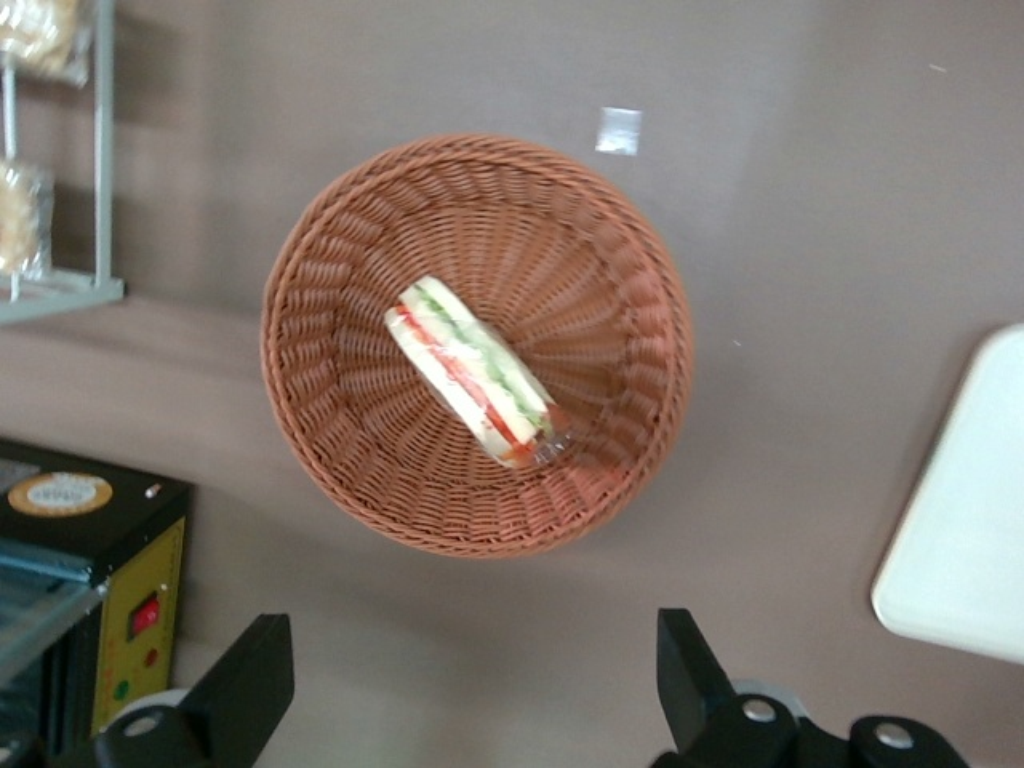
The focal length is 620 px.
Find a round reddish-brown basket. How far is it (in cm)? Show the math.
Position in the image: (541, 247)
Edge pixels: (263, 346), (692, 346)
Size in the image = 692 - 263 = 429 px
Physical size ~ 29.0 cm
Distance from the camera = focal length * physical size / size in the image = 620 * 29.0 / 429 = 41.9 cm
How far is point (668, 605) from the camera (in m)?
0.53
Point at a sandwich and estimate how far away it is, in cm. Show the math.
Position in the image: (460, 356)
Edge pixels: (445, 400), (507, 348)
Size in the image = sqrt((507 - 445)**2 + (400 - 348)**2) = 81 px
Physical size ~ 5.1 cm
Distance from the camera = focal length * physical size / size in the image = 620 * 5.1 / 81 = 39.0 cm
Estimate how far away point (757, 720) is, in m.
0.10
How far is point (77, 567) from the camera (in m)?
0.39
